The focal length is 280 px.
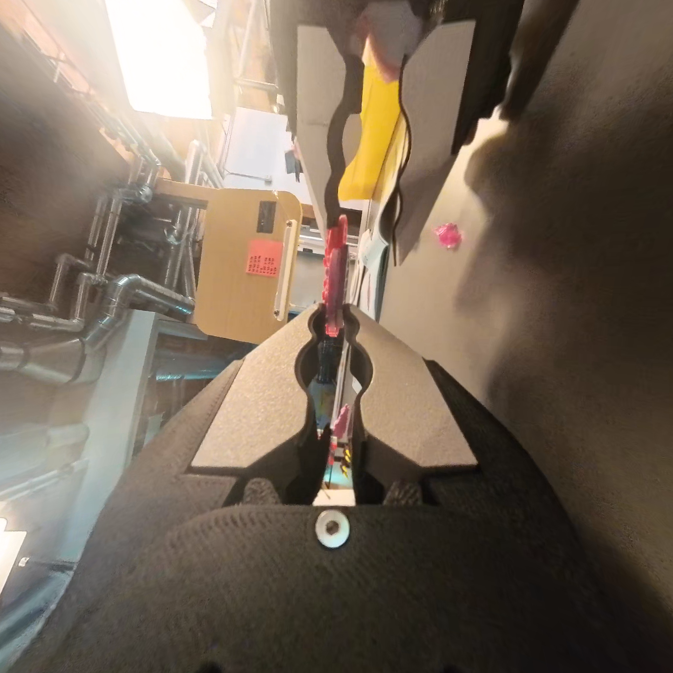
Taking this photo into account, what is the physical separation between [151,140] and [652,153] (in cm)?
379.5

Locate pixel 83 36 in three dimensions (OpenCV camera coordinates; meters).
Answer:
(-1.736, -2.058, 1.936)

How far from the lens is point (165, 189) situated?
117.28 inches

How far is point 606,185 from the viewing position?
0.075m

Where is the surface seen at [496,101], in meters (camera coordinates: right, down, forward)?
(0.070, -0.104, 0.124)

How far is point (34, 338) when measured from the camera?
225.2cm

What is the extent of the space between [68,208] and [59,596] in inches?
133.93

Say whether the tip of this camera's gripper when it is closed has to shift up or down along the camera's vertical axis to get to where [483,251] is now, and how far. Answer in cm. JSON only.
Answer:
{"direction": "up", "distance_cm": 2.4}

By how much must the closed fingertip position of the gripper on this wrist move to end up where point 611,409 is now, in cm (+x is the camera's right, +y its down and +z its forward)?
(6.3, 3.2, -8.7)

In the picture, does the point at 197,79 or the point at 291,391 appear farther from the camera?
the point at 197,79

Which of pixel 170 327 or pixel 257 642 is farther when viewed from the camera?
pixel 170 327

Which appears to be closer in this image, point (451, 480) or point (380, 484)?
point (451, 480)

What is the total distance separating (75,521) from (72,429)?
34.53 inches

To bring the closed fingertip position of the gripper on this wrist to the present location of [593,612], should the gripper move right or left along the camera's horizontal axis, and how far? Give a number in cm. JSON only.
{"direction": "right", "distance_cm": 4.0}

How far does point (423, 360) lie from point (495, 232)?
0.071 metres

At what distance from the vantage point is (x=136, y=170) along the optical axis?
2.829m

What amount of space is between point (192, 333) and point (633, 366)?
168.19 inches

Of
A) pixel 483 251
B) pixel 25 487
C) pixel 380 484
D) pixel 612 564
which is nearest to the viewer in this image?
pixel 612 564

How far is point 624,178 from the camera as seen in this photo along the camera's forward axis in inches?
2.76

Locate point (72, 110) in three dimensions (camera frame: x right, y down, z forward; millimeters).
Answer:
(-2138, -1834, 2289)

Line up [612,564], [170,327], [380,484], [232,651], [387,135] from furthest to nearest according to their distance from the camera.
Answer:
[170,327]
[387,135]
[380,484]
[612,564]
[232,651]

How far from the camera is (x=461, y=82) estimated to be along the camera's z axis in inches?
4.37

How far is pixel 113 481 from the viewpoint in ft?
8.751

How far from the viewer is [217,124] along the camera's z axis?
427.8 centimetres

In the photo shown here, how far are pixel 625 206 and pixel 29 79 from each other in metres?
3.410

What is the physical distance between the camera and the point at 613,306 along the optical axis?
68 millimetres

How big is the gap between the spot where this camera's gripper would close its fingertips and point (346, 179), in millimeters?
508
